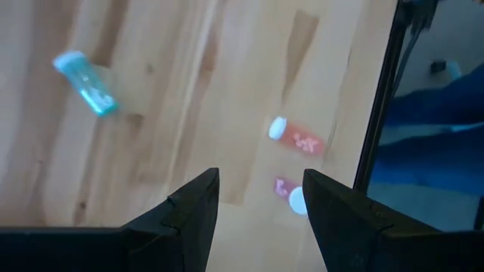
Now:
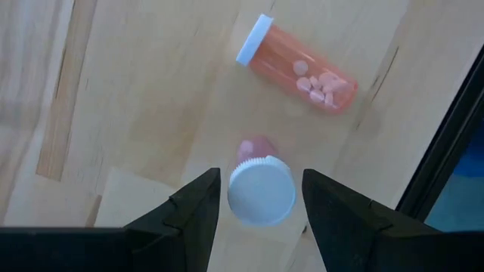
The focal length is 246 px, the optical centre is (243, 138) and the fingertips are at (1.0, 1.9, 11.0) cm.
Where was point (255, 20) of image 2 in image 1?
[274, 117]
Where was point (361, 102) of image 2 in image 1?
[325, 148]
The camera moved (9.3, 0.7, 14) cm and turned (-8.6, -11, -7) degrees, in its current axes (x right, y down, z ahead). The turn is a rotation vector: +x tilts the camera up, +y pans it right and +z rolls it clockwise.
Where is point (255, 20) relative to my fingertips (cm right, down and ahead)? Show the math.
Match in image 1: (274, 117)
Lens distortion: small
With the camera's turn undone = (274, 117) rotated by (8.6, 11, 7) degrees = (330, 84)
Shift in x = 330 − 255 = 75 px
Pixels from centre = 330 − 243 = 87 px
Depth = (focal length × move right − pixels from centre × move ahead) ÷ shift = (246 × 9.3 − 87 × 14) ÷ 75 = (2287.8 − 1218) ÷ 75 = 1069.8 ÷ 75 = 14.3 cm
Right of the camera = (x − centre x) × depth ÷ focal length = (255 − 243) × 14.3 ÷ 246 = 0.7 cm
Down from the camera = (y − centre y) × depth ÷ focal length = (20 − 138) × 14.3 ÷ 246 = -6.9 cm
From the fingertips = (right, down, depth) − fingertips = (0.7, -6.9, 14.3) − (1.0, 1.9, 11.0) = (-0.3, -8.8, 3.3) cm
Between the fingers? no
